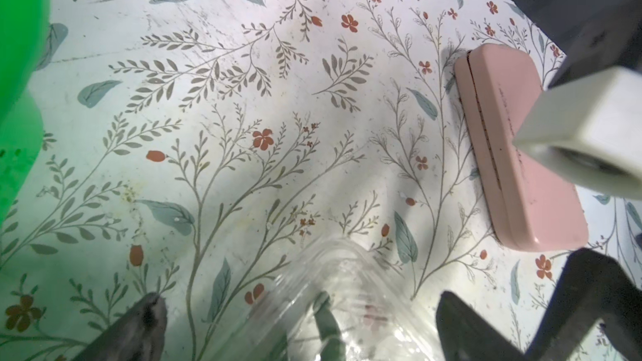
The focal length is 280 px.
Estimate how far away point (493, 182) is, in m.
0.225
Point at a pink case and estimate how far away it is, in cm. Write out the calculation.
Pixel: (532, 200)
Edges: (488, 44), (547, 250)
Size in the image = sqrt((547 - 488)^2 + (250 - 44)^2) = 214 px
Physical size: about 16.0 cm
Distance from the camera = focal length * physical size / size in the image = 280 * 16.0 / 214 = 20.9 cm
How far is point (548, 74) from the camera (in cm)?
31.5
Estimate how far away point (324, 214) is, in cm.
18.3
